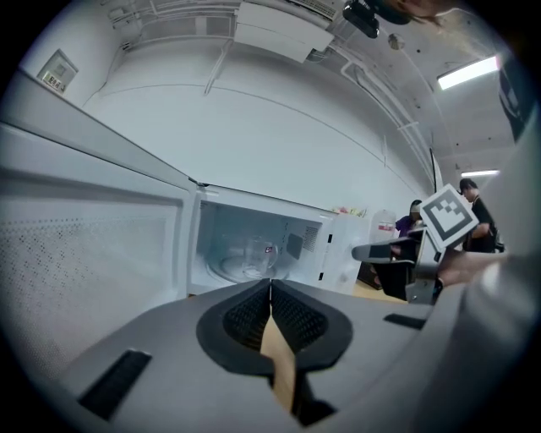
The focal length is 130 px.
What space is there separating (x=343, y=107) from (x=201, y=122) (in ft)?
6.259

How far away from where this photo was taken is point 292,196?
3.834ft

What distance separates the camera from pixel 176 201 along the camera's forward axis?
6.35 inches

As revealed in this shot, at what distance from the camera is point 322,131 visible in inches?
49.36

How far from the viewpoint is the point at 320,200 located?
125.7 cm

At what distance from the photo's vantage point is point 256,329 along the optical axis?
0.262 feet

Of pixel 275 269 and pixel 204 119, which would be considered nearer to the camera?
pixel 275 269

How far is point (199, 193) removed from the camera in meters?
0.228

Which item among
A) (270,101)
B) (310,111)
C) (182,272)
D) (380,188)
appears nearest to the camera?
(182,272)

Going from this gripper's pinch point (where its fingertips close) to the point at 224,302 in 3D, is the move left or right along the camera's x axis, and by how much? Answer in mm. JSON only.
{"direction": "left", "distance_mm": 35}

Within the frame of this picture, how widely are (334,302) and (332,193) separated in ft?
4.692

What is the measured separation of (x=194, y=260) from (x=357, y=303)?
28.6 centimetres

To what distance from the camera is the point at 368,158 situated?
1.490m

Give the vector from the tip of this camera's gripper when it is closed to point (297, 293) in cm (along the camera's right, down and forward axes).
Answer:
(1.1, 0.0, -3.1)

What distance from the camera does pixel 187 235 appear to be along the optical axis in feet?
0.670

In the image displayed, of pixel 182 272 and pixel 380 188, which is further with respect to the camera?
pixel 380 188

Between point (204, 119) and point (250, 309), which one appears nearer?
point (250, 309)

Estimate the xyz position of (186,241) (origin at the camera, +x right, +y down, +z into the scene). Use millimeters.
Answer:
(-149, 46, 204)

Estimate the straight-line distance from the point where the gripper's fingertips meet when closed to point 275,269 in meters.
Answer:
0.321

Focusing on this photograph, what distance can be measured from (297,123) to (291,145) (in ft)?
0.985

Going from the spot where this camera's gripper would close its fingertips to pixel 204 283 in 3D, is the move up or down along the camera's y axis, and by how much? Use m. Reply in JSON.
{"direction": "down", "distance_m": 0.095}

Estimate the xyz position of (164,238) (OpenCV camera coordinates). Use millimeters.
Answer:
(-152, 33, 153)

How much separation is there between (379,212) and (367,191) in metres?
0.361

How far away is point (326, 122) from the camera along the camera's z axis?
4.176ft

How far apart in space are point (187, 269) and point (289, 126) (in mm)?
1425

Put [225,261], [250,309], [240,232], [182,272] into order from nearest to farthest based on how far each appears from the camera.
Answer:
[250,309] → [182,272] → [225,261] → [240,232]

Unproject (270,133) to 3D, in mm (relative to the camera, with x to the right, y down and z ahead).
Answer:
(16, -789, 1086)
